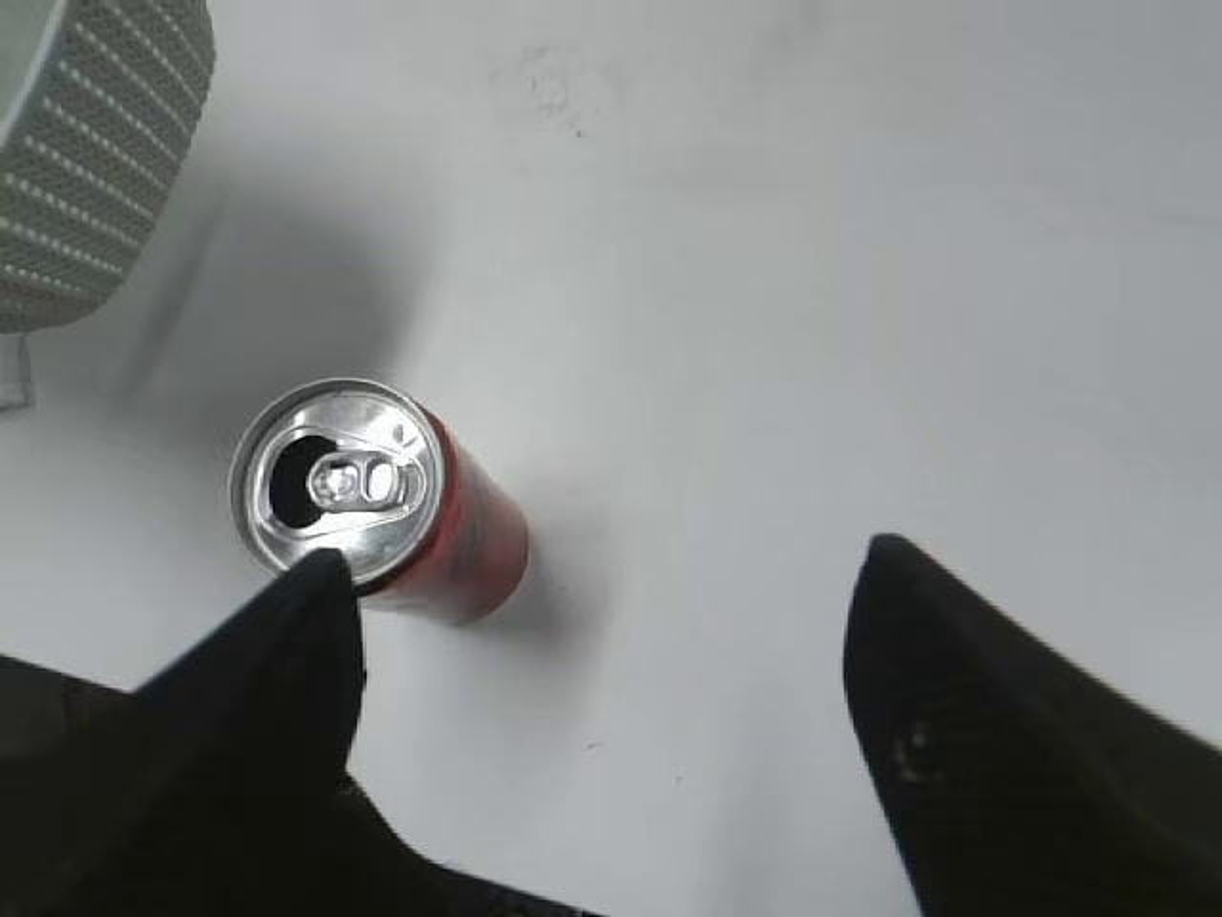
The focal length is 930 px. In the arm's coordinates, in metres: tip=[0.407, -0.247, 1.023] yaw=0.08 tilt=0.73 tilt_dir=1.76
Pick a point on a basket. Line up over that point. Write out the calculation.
Basket: pixel (96, 155)
Going straight down, the gripper lands at: (657, 681)
Offset right in the image ≈ -0.145 m
Offset up in the image ≈ 0.135 m
Image right, in the arm's axes = (cos(yaw), sin(yaw)) = (cos(0.08), sin(0.08)) = (0.997, 0.080)
Image up, in the arm's axes = (-sin(yaw), cos(yaw)) = (-0.080, 0.997)
Move = offset right × image right + offset up × image up = -0.145 × (0.997, 0.080) + 0.135 × (-0.080, 0.997) = (-0.155, 0.123) m
Goal = tip + move = (0.407, -0.247) + (-0.155, 0.123) = (0.252, -0.124) m
Length of the move = √((-0.155)² + 0.123²) = 0.198 m
Lined up to begin with (within 0.02 m)? 0.198 ≥ 0.02, so no
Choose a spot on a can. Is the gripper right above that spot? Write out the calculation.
Can: pixel (468, 545)
Going straight down, the gripper lands at: (657, 681)
Offset right in the image ≈ -0.049 m
Offset up in the image ≈ 0.034 m
Image right, in the arm's axes = (cos(yaw), sin(yaw)) = (cos(0.08), sin(0.08)) = (0.997, 0.080)
Image up, in the arm's axes = (-sin(yaw), cos(yaw)) = (-0.080, 0.997)
Move = offset right × image right + offset up × image up = -0.049 × (0.997, 0.080) + 0.034 × (-0.080, 0.997) = (-0.052, 0.030) m
Goal = tip + move = (0.407, -0.247) + (-0.052, 0.030) = (0.355, -0.217) m
Length of the move = √((-0.052)² + 0.030²) = 0.060 m
Lined up (within 0.02 m)? 0.060 ≥ 0.02, so no
